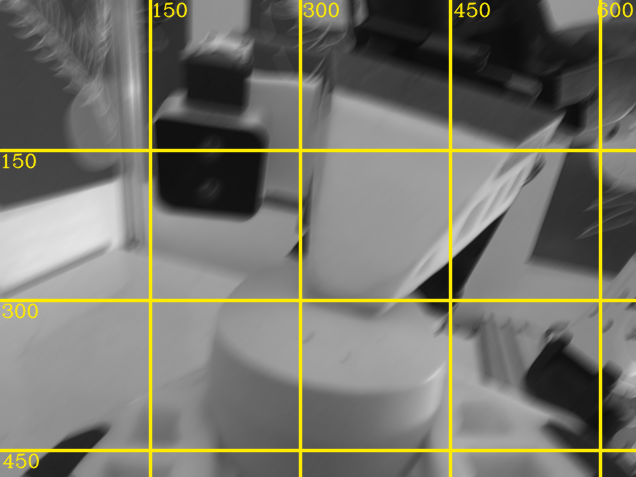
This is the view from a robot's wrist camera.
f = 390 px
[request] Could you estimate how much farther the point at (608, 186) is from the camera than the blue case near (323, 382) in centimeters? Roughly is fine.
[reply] around 53 centimetres
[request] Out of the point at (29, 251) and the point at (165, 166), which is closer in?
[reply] the point at (165, 166)
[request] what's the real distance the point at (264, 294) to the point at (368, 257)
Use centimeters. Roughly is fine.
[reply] around 2 centimetres
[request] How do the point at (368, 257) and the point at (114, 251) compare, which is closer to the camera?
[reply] the point at (368, 257)
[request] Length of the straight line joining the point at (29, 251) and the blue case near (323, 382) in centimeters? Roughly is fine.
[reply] around 75 centimetres
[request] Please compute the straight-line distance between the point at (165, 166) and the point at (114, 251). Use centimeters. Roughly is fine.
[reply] around 71 centimetres
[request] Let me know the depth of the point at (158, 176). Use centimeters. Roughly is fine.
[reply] around 15 centimetres
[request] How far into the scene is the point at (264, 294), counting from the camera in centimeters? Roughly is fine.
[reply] around 8 centimetres
